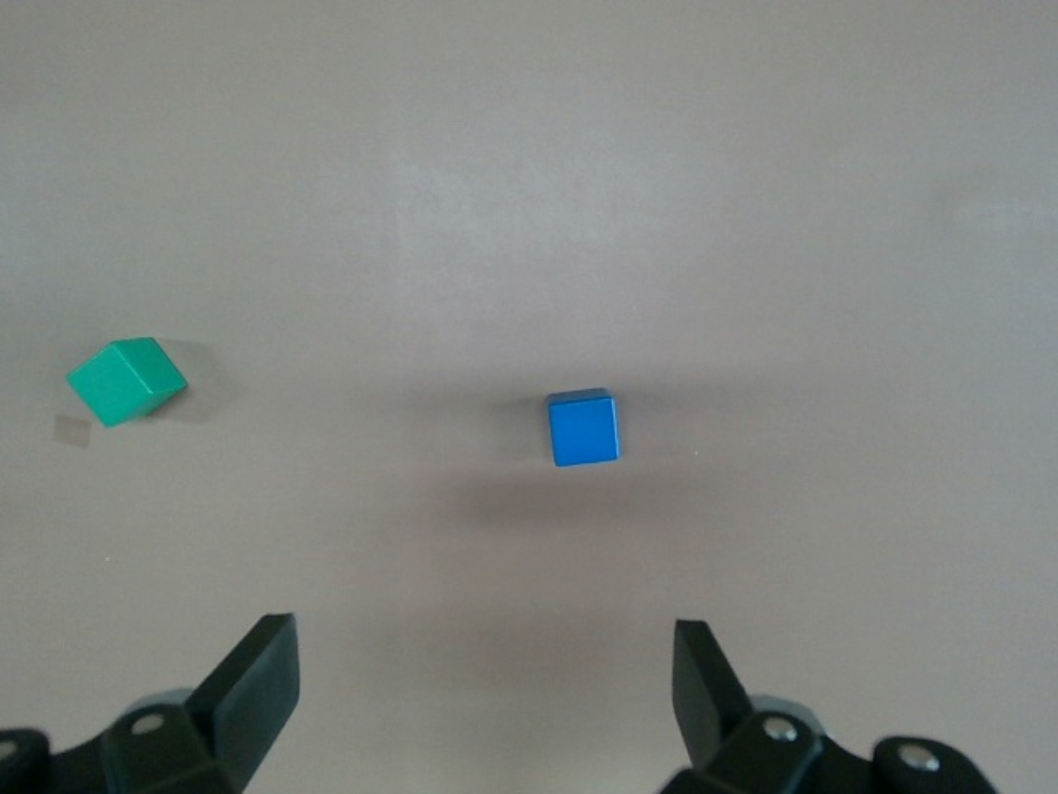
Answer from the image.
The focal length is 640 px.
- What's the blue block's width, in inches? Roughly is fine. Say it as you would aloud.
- two inches
